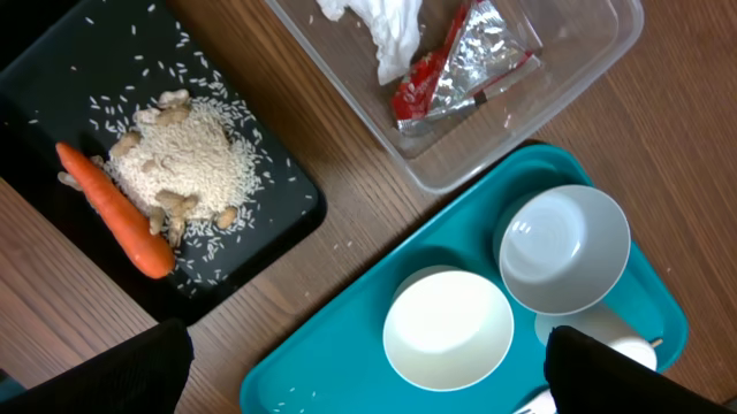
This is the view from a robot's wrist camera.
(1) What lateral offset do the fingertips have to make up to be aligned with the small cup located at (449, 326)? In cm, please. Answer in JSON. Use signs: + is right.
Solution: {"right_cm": 8.1}
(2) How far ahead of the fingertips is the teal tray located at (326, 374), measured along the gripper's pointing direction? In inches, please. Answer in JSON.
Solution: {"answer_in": 7.9}
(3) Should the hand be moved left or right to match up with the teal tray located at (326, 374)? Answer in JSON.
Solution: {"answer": "left"}
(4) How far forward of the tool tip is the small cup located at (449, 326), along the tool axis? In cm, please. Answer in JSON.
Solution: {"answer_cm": 21.7}
